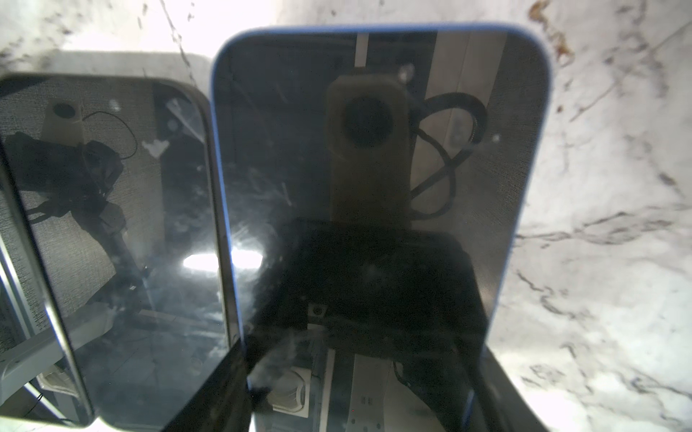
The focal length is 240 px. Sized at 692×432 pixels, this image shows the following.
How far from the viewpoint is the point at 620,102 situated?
0.07 metres

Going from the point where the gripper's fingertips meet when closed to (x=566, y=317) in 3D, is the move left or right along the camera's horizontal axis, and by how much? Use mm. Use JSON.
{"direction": "right", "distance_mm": 88}

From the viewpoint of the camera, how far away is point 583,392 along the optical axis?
0.327 feet

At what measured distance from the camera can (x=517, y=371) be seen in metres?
0.10

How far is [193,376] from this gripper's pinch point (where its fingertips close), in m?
0.06

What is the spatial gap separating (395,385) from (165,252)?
0.285ft

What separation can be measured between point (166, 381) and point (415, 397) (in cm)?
10.6

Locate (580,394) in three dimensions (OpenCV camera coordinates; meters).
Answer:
(0.101, 0.073, 0.100)

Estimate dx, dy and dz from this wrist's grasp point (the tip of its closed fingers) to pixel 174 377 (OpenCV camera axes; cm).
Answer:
(-6.8, 1.8, 0.9)

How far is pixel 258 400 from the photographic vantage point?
0.07 m

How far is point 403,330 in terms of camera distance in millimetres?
68

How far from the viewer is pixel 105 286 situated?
9.2 cm

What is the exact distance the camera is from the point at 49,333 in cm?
10.1

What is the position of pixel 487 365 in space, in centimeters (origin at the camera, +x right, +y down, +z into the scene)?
(4.0, 3.9, 6.4)

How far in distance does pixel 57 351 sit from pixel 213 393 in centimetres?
10.1

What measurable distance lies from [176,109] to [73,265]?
73 millimetres

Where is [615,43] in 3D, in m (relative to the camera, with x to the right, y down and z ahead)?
(0.078, -0.043, 0.067)

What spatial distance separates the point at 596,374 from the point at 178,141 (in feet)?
0.57

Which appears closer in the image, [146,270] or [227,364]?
[227,364]

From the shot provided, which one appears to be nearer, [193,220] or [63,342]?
[193,220]

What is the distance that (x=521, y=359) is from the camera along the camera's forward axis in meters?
0.10

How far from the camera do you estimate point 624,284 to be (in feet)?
0.28

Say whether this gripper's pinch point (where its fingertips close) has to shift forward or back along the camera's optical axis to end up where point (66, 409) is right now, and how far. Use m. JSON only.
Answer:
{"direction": "forward", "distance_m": 0.022}

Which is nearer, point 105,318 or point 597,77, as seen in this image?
point 597,77
